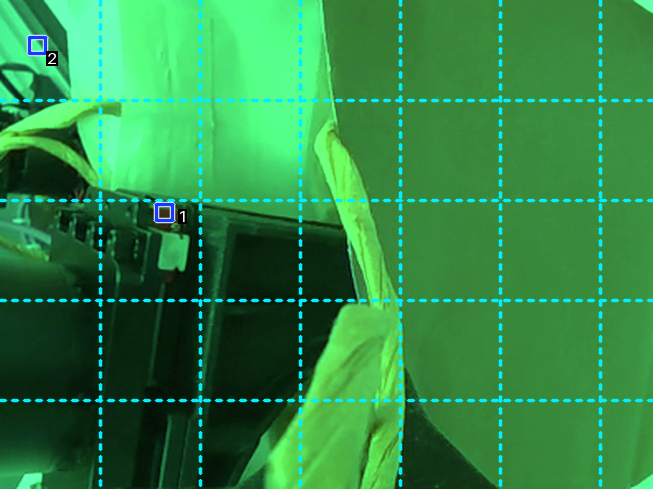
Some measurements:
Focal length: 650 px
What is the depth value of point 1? Roughly 17.1 cm.
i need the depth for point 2 Roughly 69.8 cm.
